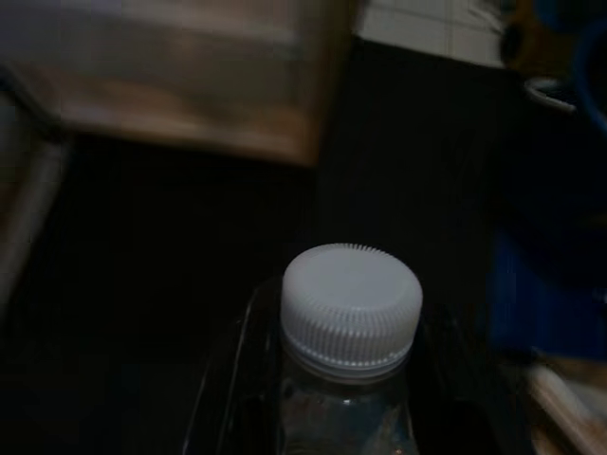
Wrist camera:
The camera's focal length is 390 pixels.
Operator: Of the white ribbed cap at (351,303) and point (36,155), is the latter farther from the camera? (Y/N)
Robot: Y
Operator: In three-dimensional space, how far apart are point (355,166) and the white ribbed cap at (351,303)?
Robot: 50.7 centimeters
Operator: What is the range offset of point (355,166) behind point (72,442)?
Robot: 14.7 centimeters
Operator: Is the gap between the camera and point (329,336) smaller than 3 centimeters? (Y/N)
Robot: N
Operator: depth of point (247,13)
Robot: 30.4 centimeters
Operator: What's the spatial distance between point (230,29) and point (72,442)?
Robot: 45.4 centimeters
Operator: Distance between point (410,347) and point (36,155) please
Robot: 59.4 centimeters
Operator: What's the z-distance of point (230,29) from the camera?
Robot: 31.9 centimeters
